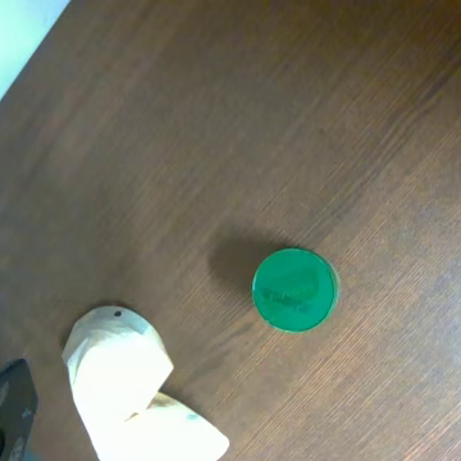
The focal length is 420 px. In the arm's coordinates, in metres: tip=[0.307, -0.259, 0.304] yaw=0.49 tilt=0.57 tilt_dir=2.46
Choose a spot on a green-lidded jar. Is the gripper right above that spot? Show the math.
Green-lidded jar: at (295, 288)
Spot straight below the gripper: (328, 303)
Error right in the image: about -0.025 m
Error up in the image: about 0.010 m
Image right, in the arm's axes = (cos(yaw), sin(yaw)) = (cos(0.49), sin(0.49)) = (0.882, 0.471)
Image up, in the arm's axes = (-sin(yaw), cos(yaw)) = (-0.471, 0.882)
Move = error right * image right + error up * image up = -0.025 * (0.882, 0.471) + 0.010 * (-0.471, 0.882) = (-0.027, -0.003) m
Goal = tip + move = (0.307, -0.259) + (-0.027, -0.003) = (0.280, -0.262) m
Length of the move = sqrt((-0.027)^2 + (-0.003)^2) = 0.027 m
Lined up (within 0.02 m)? 0.027 >= 0.02, so no
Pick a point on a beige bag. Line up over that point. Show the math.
Beige bag: at (123, 384)
Spot straight below the gripper: (328, 303)
Error right in the image: about -0.191 m
Error up in the image: about -0.084 m
Image right, in the arm's axes = (cos(yaw), sin(yaw)) = (cos(0.49), sin(0.49)) = (0.882, 0.471)
Image up, in the arm's axes = (-sin(yaw), cos(yaw)) = (-0.471, 0.882)
Move = error right * image right + error up * image up = -0.191 * (0.882, 0.471) + (-0.084) * (-0.471, 0.882) = (-0.129, -0.164) m
Goal = tip + move = (0.307, -0.259) + (-0.129, -0.164) = (0.178, -0.423) m
Length of the move = sqrt((-0.129)^2 + (-0.164)^2) = 0.209 m
Lined up before moving (within 0.02 m)? 0.209 >= 0.02, so no
